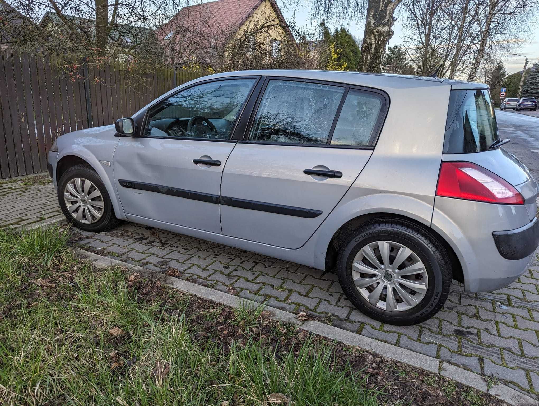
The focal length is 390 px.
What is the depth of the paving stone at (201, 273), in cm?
356.4
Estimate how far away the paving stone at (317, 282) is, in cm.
349.4
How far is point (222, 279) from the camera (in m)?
3.453
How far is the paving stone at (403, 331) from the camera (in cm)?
282.0
